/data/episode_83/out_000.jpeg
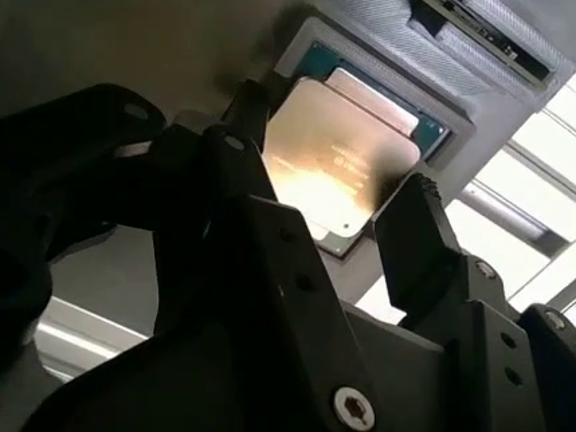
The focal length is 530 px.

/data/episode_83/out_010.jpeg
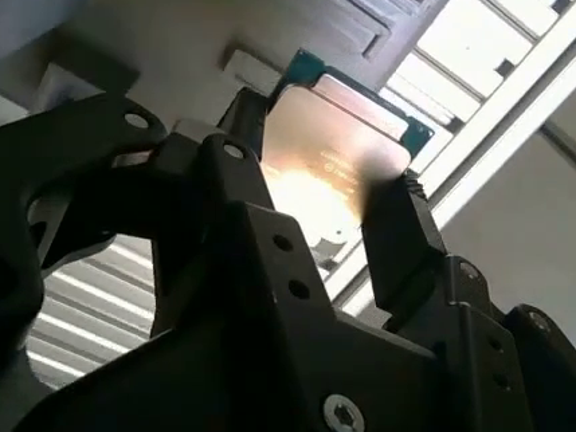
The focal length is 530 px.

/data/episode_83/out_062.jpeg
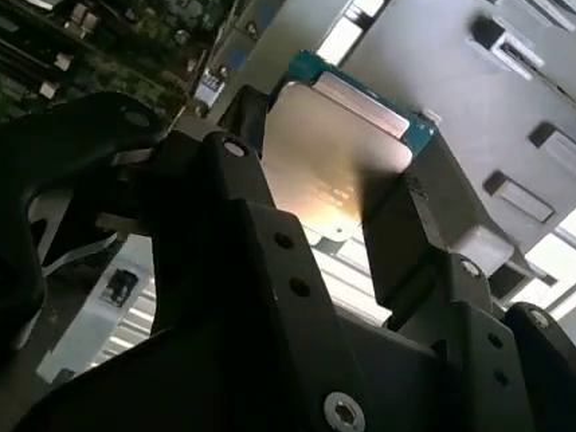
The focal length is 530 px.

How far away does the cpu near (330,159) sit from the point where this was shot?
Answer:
About 5.5 inches.
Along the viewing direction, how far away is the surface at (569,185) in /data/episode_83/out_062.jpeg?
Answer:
About 15.2 inches.
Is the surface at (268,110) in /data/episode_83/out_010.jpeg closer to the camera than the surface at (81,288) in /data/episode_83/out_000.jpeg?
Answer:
Yes.
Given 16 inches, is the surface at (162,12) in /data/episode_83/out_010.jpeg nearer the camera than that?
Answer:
Yes.
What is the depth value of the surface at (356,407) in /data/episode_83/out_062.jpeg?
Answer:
About 2.6 inches.
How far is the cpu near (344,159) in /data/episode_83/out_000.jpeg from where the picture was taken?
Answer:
About 5.8 inches.
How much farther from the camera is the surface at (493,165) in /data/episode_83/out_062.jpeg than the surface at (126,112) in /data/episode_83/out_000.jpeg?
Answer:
10.8 inches.
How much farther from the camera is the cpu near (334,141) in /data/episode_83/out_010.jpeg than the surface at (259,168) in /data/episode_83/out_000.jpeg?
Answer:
1.1 inches.
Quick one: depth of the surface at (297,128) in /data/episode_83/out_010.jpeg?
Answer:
About 5.3 inches.
